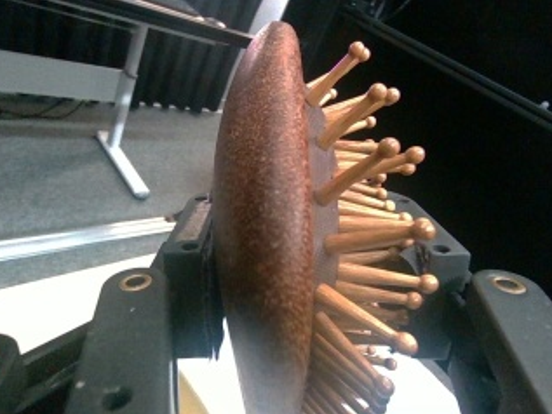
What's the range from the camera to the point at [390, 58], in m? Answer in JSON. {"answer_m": 1.23}
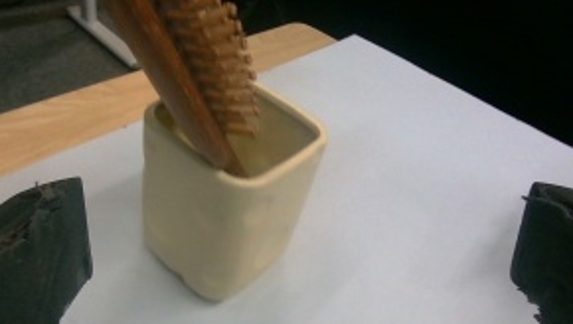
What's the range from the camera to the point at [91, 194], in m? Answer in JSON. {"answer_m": 0.31}
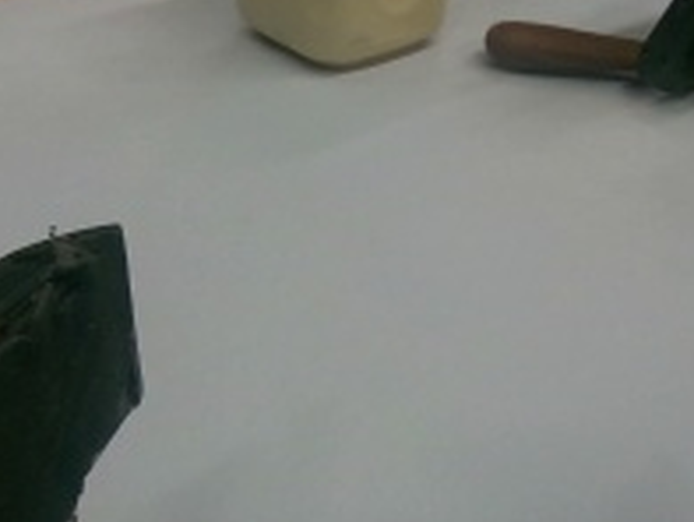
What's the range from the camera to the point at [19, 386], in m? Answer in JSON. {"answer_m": 0.07}
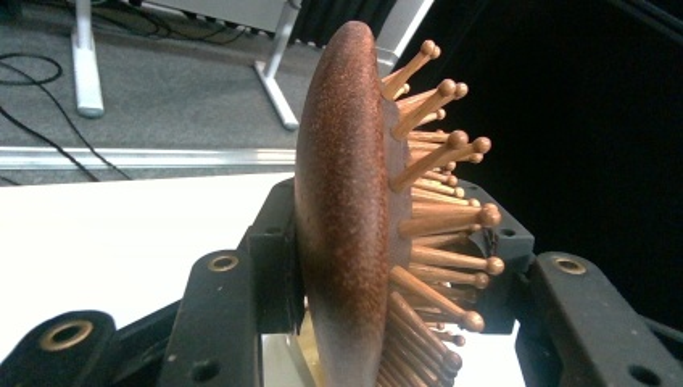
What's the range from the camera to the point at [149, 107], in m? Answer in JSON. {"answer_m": 1.27}
